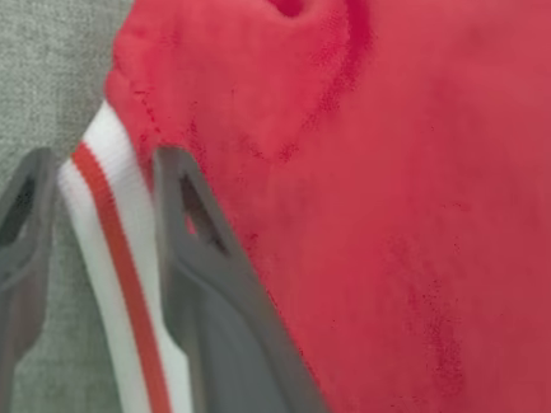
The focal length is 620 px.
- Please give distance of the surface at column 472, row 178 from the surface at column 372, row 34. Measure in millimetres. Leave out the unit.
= 38
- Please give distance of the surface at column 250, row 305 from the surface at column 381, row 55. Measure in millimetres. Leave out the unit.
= 80
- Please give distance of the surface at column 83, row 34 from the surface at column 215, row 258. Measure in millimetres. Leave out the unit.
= 73
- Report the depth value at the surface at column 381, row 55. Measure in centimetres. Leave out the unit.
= 13.9
